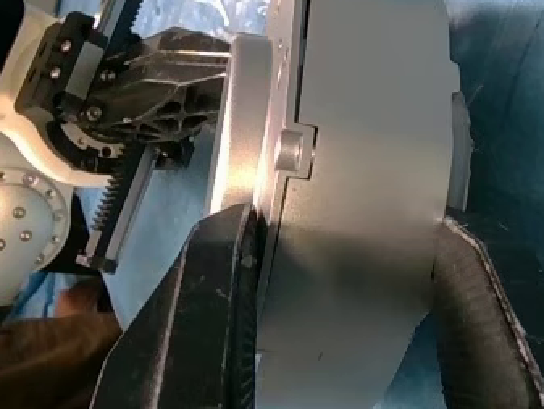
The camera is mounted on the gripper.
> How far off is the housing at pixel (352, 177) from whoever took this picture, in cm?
9 cm
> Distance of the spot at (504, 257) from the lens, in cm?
8 cm
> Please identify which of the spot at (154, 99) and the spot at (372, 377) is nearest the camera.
the spot at (372, 377)
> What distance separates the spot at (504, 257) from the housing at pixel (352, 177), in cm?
2 cm
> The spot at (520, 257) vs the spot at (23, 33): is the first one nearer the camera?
yes
